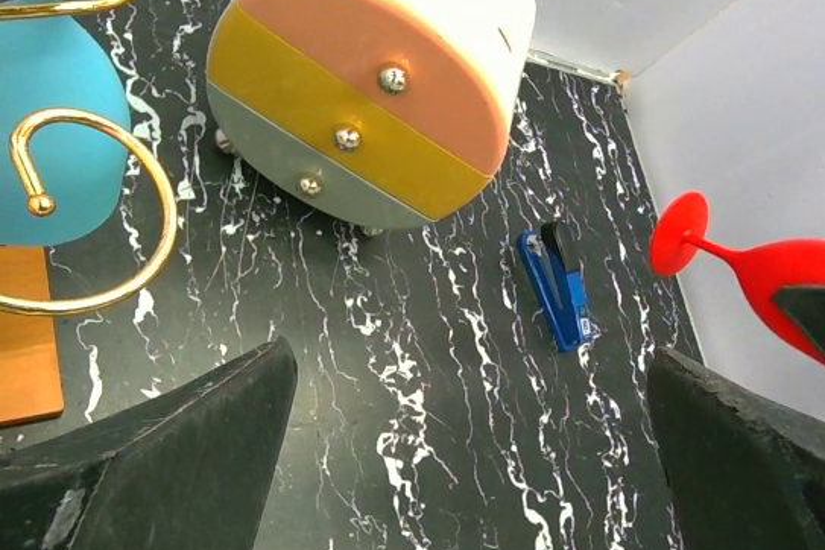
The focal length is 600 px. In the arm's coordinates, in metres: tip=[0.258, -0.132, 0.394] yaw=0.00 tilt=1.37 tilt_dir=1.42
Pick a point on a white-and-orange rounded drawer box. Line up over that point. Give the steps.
White-and-orange rounded drawer box: at (366, 64)
Spot straight below the gripper: (164, 492)
Error right in the picture ≈ 0.034 m
Error up in the picture ≈ 0.265 m
Picture right, in the arm's axes = (cos(yaw), sin(yaw)) = (cos(0.00), sin(0.00)) = (1.000, 0.000)
Picture up, in the arm's axes = (-sin(yaw), cos(yaw)) = (0.000, 1.000)
Move = error right * picture right + error up * picture up = 0.034 * (1.000, 0.000) + 0.265 * (0.000, 1.000) = (0.034, 0.265) m
Goal = tip + move = (0.258, -0.132) + (0.034, 0.265) = (0.292, 0.133) m
Length of the move = sqrt(0.034^2 + 0.265^2) = 0.267 m
Lined up before moving (within 0.02 m)? 0.267 >= 0.02, so no
